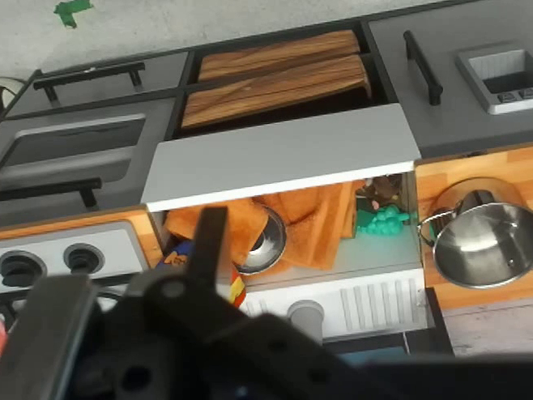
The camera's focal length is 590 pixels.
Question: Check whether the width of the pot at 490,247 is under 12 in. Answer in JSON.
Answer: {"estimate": true}

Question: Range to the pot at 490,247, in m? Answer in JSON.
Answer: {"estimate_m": 0.757}

